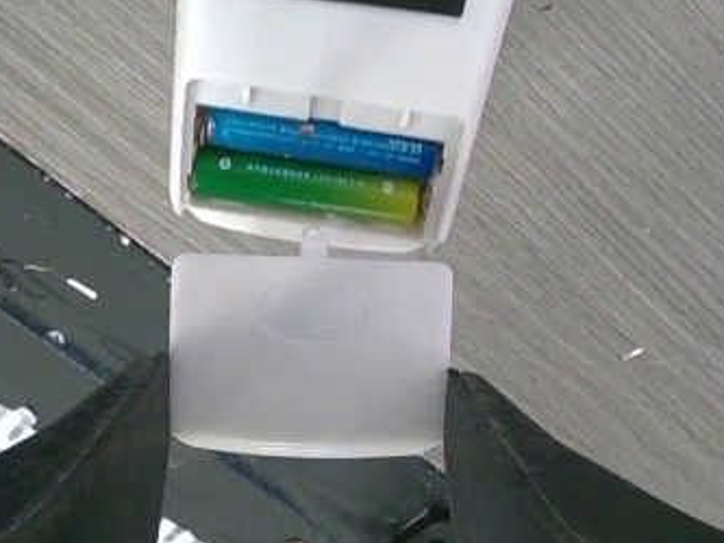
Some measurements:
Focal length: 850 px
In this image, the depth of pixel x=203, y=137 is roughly 15.5 centimeters.
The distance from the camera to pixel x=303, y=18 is 13.5 centimeters.
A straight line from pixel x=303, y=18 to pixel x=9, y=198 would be 21.9 centimeters long.
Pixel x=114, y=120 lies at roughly 30.0 centimeters from the camera.
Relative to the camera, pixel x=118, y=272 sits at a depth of 32.9 centimeters.
